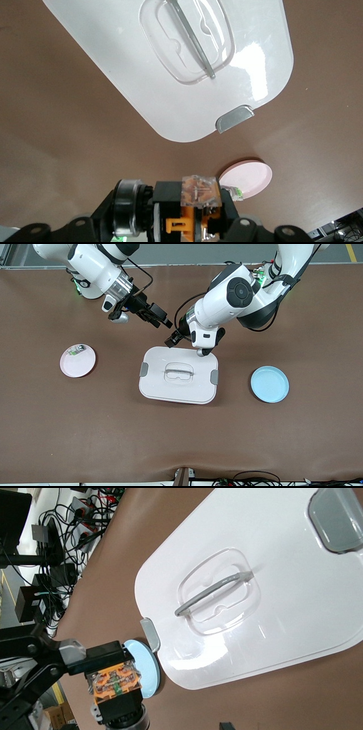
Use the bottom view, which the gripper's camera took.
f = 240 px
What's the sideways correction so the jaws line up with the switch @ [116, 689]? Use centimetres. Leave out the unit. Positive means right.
-2.7
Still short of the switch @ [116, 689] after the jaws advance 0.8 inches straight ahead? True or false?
true
